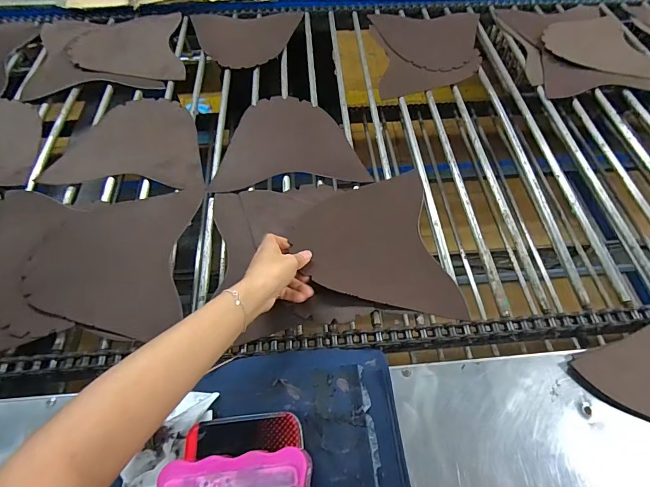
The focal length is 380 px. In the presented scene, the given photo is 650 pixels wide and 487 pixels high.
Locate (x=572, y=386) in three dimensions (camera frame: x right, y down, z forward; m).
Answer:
(0.284, 0.164, 0.429)

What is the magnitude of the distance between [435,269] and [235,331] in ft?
0.970

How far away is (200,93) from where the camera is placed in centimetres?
74.8

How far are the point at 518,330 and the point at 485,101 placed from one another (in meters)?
0.472

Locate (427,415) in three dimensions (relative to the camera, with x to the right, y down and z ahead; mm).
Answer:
(114, 191, 419)

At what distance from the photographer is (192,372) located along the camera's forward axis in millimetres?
323

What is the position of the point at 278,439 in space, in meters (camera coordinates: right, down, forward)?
(-0.039, 0.167, 0.324)

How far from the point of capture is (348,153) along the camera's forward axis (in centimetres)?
65.9

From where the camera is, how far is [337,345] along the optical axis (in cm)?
48.0

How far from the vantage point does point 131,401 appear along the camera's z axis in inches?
10.88

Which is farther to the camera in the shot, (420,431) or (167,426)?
(420,431)

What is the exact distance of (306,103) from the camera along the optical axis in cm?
72.1

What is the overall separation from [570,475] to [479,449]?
9.1 centimetres

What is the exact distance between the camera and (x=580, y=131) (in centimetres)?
68.1

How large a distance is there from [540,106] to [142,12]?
2.933 ft

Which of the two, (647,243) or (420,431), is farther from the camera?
(647,243)

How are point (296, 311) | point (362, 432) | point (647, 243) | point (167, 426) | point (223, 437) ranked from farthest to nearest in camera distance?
point (647, 243) → point (296, 311) → point (362, 432) → point (167, 426) → point (223, 437)

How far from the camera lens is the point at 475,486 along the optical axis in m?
0.382

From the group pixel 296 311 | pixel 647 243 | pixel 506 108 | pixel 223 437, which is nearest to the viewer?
pixel 223 437

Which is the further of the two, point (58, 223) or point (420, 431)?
point (58, 223)

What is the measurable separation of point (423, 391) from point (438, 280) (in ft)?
0.520

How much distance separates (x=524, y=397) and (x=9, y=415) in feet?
1.888

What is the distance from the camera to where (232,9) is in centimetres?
90.1
